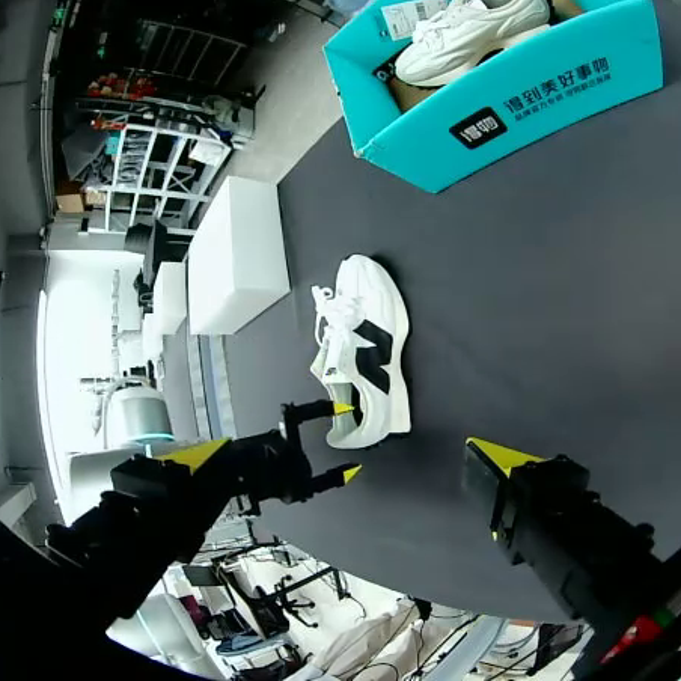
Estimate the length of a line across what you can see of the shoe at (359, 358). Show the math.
True span ~ 28.3 cm
Edges: (358, 255), (361, 446)
Apparent span = sqrt((361 - 358)**2 + (446 - 255)**2) = 191 px
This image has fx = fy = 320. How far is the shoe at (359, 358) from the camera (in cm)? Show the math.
Depth = focal length * true span / apparent span = 320 * 28.3 / 191 = 47.4 cm
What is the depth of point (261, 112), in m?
2.66
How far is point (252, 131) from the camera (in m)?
2.77
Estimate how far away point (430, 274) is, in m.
0.43
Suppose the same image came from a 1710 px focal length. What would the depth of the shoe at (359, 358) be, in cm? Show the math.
Depth = focal length * true span / apparent span = 1710 * 28.3 / 191 = 253.4 cm
